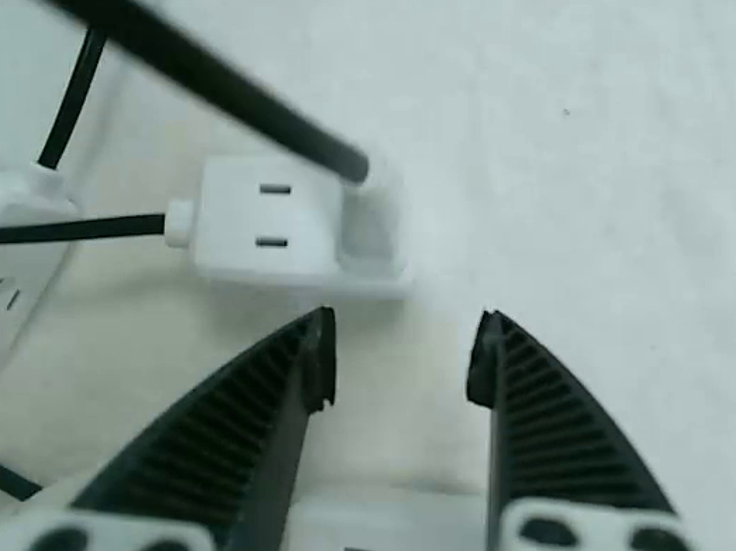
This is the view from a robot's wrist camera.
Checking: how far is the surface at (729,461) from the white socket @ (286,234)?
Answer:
10.5 centimeters
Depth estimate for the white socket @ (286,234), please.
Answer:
13.3 centimeters
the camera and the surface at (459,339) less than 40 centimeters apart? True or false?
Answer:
True
